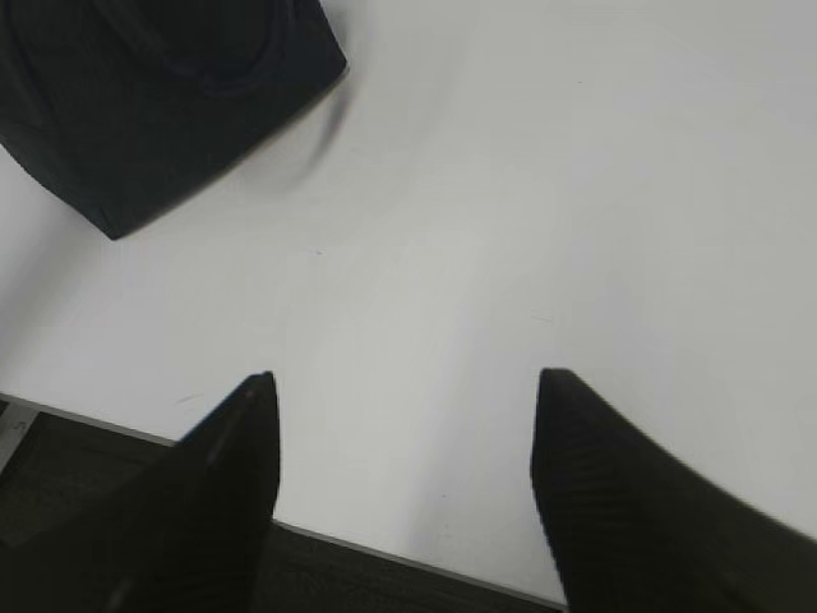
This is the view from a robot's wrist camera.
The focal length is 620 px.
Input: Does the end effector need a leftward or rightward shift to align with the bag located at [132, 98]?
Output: Left.
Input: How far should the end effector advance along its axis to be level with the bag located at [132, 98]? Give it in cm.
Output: About 28 centimeters.
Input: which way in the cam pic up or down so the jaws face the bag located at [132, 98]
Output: Up.
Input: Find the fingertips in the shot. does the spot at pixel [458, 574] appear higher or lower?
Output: Lower.
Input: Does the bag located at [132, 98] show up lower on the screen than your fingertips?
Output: No.
